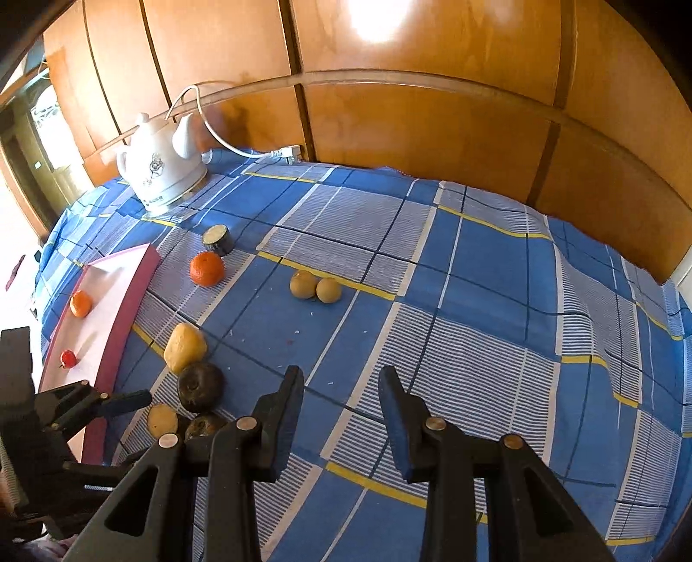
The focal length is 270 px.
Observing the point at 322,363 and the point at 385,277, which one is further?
the point at 385,277

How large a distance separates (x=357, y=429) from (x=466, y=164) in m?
0.375

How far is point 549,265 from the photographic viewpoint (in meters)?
0.231

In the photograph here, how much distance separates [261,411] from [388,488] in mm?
130

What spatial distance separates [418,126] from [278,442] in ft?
1.328

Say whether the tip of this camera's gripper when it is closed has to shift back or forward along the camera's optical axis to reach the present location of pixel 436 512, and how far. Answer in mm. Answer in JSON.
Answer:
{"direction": "back", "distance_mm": 86}

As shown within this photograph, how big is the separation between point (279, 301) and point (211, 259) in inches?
3.51

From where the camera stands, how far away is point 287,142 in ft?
1.392

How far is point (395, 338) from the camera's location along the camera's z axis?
0.723ft

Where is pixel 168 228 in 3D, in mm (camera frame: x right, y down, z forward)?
(-277, -120, 353)

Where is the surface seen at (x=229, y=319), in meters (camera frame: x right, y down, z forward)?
(-0.110, 0.017, 0.248)

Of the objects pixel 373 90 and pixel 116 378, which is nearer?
pixel 116 378

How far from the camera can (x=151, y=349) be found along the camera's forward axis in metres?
0.230

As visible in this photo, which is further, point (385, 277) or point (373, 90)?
point (373, 90)

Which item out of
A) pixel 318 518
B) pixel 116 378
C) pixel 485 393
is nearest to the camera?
pixel 318 518

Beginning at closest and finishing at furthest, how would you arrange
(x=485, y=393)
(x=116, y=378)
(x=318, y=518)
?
(x=318, y=518) → (x=485, y=393) → (x=116, y=378)

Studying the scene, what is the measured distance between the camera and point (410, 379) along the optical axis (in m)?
0.199

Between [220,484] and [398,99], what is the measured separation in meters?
0.425

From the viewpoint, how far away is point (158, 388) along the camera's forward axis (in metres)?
0.205

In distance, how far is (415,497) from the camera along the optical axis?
14.5cm

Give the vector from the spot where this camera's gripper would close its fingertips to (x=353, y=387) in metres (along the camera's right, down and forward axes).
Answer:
(0.009, 0.031, 0.072)

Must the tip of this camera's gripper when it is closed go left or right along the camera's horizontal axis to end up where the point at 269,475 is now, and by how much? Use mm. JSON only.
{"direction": "left", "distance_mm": 22}

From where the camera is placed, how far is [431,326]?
0.224m

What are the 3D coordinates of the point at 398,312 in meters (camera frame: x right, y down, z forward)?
(0.052, 0.009, 0.235)

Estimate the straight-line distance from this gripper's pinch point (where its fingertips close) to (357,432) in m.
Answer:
0.079

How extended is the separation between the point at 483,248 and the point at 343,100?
29.9 cm

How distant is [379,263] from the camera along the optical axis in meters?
0.268
